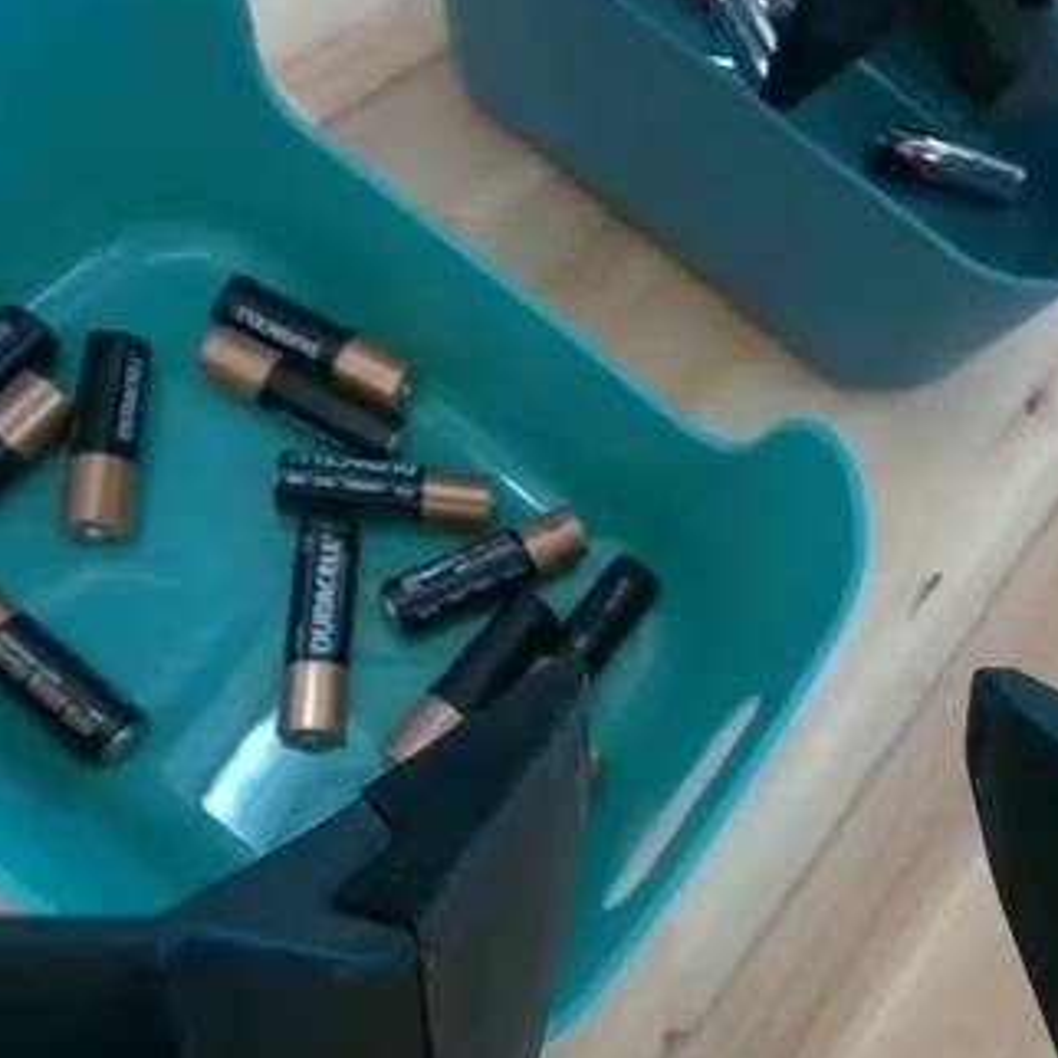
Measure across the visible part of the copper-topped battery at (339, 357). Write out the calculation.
True span ~ 4.9 cm
Opposite edges: (222, 296), (405, 392)
Span in the image = sqrt((405 - 222)**2 + (392 - 296)**2) = 207 px
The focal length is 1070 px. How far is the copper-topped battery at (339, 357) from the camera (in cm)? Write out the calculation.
Distance = focal length * true span / span in the image = 1070 * 4.9 / 207 = 25.3 cm
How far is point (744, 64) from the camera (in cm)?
34.1
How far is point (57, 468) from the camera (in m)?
0.239
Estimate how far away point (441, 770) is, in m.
0.081
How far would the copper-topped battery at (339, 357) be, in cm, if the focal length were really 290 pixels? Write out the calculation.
Distance = focal length * true span / span in the image = 290 * 4.9 / 207 = 6.9 cm
